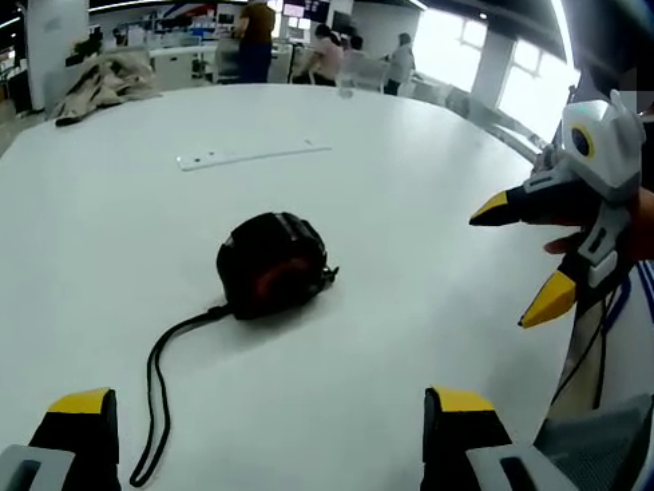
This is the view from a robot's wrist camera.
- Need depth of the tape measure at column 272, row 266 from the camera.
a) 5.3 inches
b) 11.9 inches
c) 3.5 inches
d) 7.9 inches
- d
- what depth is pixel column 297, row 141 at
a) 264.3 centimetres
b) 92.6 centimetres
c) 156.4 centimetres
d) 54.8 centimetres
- d
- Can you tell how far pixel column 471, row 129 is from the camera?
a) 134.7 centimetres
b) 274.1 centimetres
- a
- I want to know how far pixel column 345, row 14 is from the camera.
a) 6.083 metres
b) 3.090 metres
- b
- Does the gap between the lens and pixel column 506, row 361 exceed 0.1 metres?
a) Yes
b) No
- a
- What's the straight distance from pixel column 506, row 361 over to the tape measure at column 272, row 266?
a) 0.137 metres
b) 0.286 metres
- b
